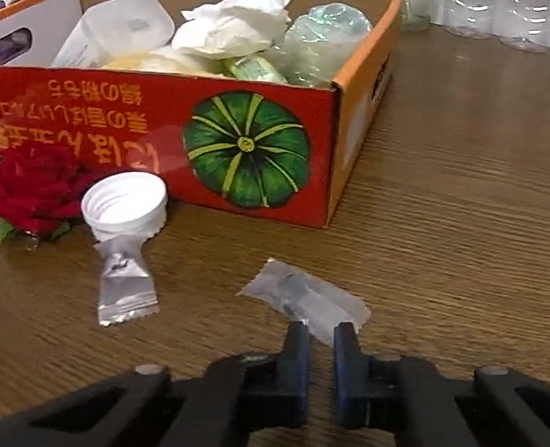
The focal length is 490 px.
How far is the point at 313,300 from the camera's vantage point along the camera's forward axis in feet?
0.636

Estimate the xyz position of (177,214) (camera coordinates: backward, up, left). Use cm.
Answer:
(-23.9, 0.4, 4.8)

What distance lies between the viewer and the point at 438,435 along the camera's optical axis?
6.6cm

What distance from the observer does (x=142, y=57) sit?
0.250 metres

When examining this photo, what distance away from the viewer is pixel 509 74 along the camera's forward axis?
1.312 ft

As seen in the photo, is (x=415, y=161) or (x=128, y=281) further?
(x=415, y=161)

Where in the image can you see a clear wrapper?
[305,294]

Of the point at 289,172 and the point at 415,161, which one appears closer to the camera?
the point at 289,172

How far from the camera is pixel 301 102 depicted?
0.188 m

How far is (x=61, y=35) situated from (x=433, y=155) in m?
0.379

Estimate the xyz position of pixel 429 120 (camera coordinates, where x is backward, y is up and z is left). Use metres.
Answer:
(-0.318, 0.070, -0.105)

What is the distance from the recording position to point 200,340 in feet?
0.590

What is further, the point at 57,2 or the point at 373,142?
the point at 57,2

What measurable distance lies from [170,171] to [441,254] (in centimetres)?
13.4

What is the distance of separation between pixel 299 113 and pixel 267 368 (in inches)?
4.65

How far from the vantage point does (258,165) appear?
0.214 m

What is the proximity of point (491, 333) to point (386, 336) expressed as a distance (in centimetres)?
4.3

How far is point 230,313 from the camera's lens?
0.623ft
